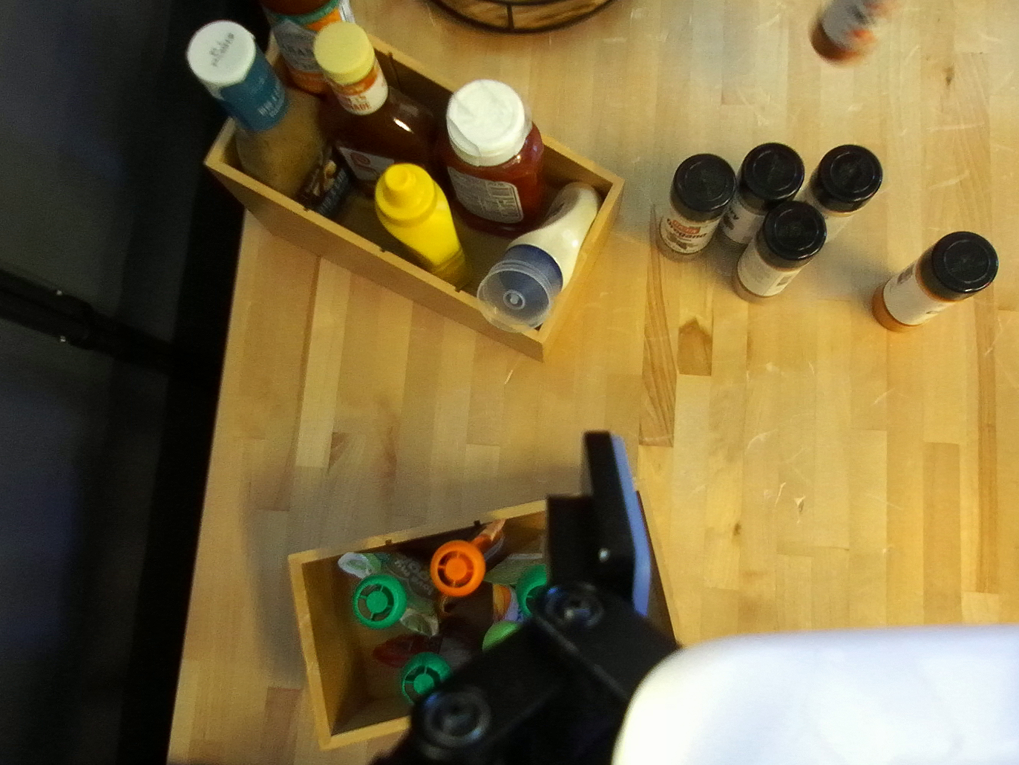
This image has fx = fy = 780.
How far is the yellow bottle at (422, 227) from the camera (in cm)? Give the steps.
Physical size ~ 3.9 cm
Endpoints: (404, 243), (448, 207)
Size in pixels = sqrt((448 - 404)**2 + (243 - 207)**2) = 57 px
Depth = focal length * physical size / size in pixels = 780 * 3.9 / 57 = 53.4 cm
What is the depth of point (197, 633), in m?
0.630
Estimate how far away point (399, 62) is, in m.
0.580
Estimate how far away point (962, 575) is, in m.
0.603
